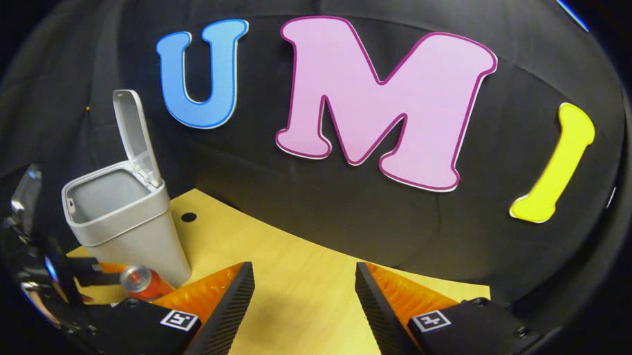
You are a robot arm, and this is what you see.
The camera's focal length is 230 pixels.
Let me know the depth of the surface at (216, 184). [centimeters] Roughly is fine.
73 cm
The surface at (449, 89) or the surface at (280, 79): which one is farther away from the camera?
the surface at (280, 79)
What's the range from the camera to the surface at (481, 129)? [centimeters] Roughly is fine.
29 cm
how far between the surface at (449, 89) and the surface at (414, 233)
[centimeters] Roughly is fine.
38 cm
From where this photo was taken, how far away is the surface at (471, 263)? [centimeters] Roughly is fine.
48 cm
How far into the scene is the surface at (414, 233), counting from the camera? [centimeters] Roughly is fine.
49 cm
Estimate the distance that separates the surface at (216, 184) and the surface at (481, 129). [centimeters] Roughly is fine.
79 cm
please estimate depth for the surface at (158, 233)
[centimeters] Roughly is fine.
34 cm
